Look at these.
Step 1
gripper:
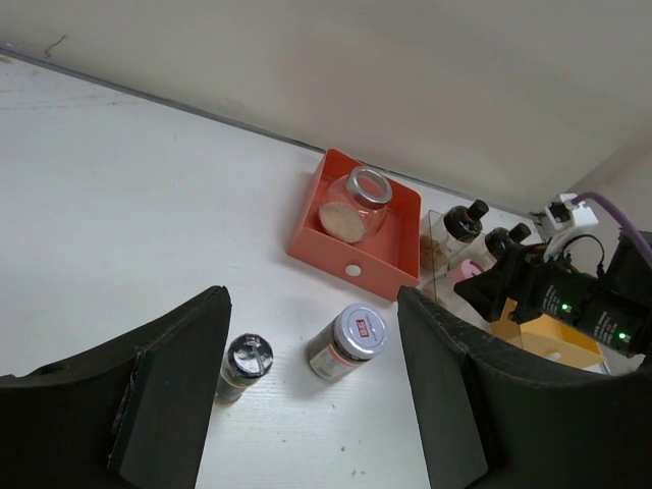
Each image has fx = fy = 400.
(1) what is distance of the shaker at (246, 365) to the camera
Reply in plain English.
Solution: Close to 13.5 inches.
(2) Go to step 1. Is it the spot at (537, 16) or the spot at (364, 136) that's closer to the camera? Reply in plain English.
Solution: That's the spot at (537, 16).
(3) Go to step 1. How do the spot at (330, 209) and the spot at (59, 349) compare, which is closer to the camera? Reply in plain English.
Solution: It looks like the spot at (59, 349) is nearer.
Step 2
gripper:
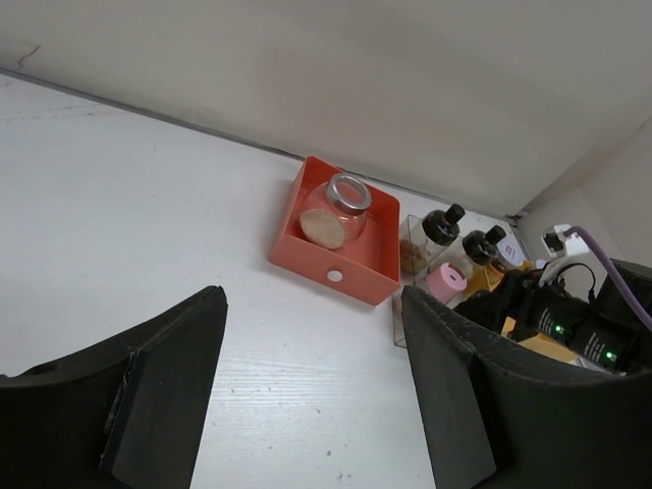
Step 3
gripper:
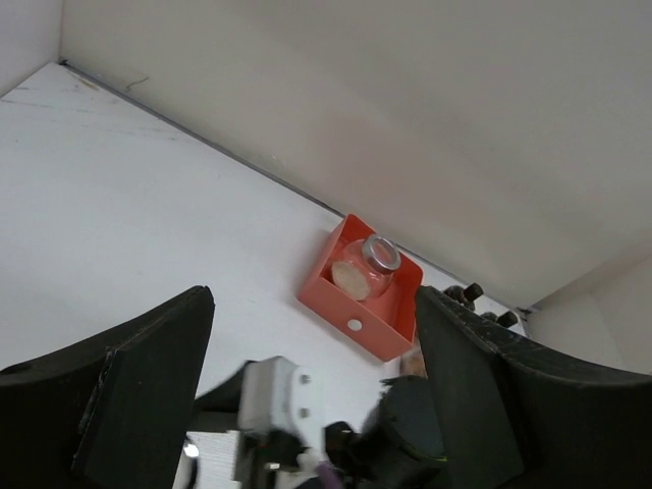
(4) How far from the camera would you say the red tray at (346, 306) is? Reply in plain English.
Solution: Around 23.3 inches.
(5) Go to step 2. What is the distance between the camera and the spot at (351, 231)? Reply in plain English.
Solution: The camera is 23.7 inches from the spot at (351, 231).
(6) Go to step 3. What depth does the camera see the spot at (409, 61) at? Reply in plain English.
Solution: About 24.0 inches.
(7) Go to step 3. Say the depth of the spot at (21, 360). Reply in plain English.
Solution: About 14.6 inches from the camera.
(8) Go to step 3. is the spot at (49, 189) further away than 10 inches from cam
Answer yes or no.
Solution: yes
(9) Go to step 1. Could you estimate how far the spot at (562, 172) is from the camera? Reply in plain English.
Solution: Around 34.4 inches.
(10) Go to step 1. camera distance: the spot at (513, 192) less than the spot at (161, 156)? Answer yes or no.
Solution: no
